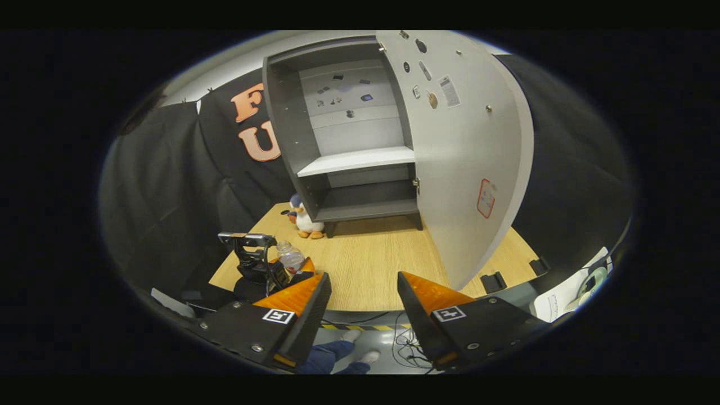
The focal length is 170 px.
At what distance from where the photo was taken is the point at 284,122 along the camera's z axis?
1.426 ft

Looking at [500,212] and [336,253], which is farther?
[336,253]

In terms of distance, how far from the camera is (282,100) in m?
0.385

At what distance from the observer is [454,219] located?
11.79 inches

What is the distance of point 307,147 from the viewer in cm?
63.4

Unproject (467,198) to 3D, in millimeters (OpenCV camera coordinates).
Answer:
(171, -31, 230)

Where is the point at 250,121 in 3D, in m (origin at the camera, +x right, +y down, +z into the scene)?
(-0.700, -0.687, 0.712)

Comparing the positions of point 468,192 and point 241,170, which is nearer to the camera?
point 468,192

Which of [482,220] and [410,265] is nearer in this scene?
[482,220]

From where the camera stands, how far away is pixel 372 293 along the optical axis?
1.481 feet

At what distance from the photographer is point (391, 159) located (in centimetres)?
53.5

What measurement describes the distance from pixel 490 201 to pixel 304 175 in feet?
1.778

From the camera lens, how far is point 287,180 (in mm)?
1082

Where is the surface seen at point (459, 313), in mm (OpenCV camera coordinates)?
(53, 60, 63)

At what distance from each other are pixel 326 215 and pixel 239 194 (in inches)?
32.35

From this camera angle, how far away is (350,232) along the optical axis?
73.4 centimetres

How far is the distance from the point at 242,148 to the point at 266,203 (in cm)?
51.7

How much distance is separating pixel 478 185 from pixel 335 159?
57.6 cm

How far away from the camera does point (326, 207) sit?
2.390 ft

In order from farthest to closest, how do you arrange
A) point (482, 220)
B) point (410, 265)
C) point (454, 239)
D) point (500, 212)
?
point (410, 265), point (454, 239), point (482, 220), point (500, 212)

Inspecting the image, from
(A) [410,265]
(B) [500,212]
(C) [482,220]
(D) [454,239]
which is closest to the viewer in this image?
(B) [500,212]

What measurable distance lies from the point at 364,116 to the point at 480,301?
0.852 meters

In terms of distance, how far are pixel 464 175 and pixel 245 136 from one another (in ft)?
3.866
